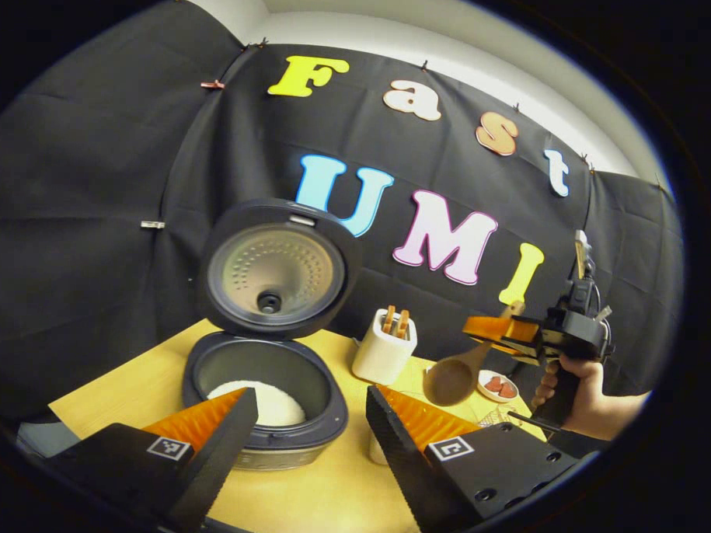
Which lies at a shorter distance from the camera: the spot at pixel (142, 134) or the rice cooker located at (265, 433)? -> It's the rice cooker located at (265, 433).
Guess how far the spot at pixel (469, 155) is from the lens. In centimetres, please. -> That's 81.5 centimetres.
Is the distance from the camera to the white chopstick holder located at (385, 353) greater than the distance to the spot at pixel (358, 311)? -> no
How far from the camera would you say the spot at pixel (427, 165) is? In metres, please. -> 0.825 metres.
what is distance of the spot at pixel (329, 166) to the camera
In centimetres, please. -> Estimated at 81.9 centimetres.
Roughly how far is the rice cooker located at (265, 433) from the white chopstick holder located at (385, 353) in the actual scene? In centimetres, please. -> Estimated: 41.7 centimetres.
